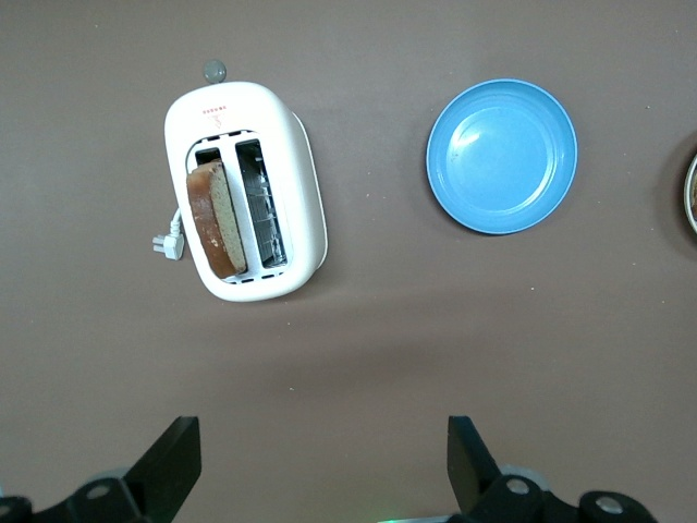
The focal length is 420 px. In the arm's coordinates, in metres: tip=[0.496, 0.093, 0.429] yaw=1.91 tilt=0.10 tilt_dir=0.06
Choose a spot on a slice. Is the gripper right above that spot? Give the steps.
Slice: pixel (215, 217)
Spot straight below the gripper: (352, 254)
Gap right in the picture ≈ -0.111 m
Gap up in the picture ≈ 0.069 m
Picture right, in the arm's axes = (cos(yaw), sin(yaw)) = (cos(1.91), sin(1.91)) = (-0.333, 0.943)
Picture up, in the arm's axes = (-sin(yaw), cos(yaw)) = (-0.943, -0.333)
Move = gap right * picture right + gap up * picture up = -0.111 * (-0.333, 0.943) + 0.069 * (-0.943, -0.333) = (-0.028, -0.128) m
Target = tip + move = (0.496, 0.093) + (-0.028, -0.128) = (0.468, -0.035) m
Length of the move = sqrt((-0.028)^2 + (-0.128)^2) = 0.131 m
Lined up (within 0.02 m)? 0.131 >= 0.02, so no
